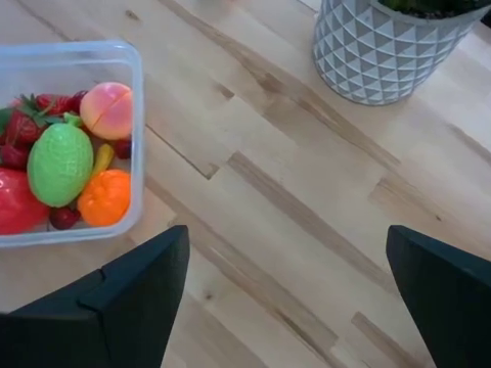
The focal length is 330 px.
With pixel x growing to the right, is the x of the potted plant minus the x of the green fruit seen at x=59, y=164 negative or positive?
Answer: Positive.
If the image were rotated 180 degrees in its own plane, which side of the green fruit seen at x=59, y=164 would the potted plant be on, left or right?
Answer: Left.
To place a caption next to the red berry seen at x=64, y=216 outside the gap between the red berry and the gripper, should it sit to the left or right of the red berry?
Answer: Left.
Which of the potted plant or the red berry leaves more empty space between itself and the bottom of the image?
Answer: The potted plant.
